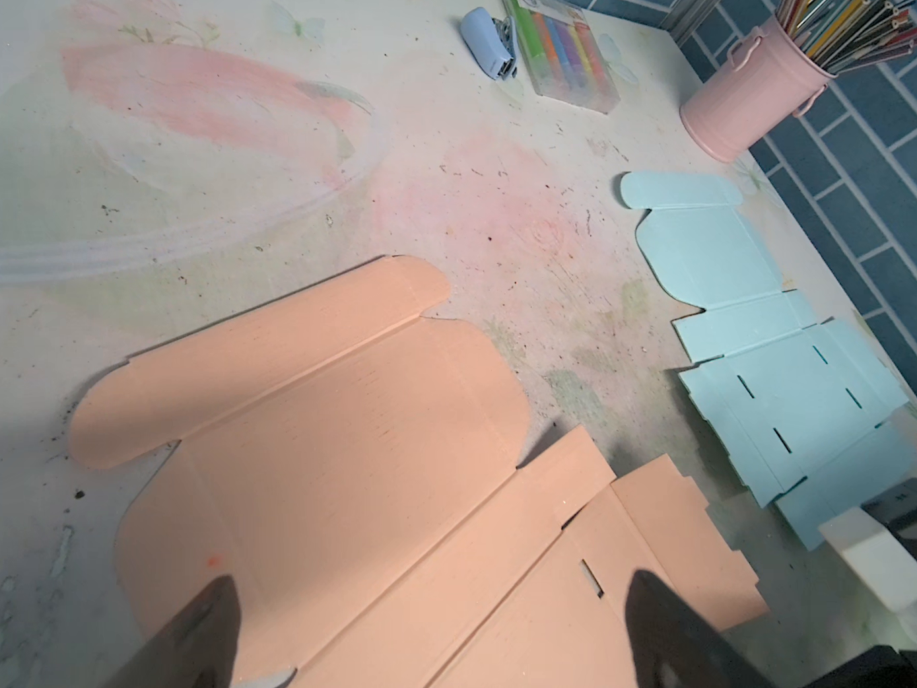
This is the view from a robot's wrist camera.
the box at pixel (348, 453) ahead of fingertips along the tool axis: 4.6 inches
the box at pixel (348, 453) left-right relation to gripper: Left
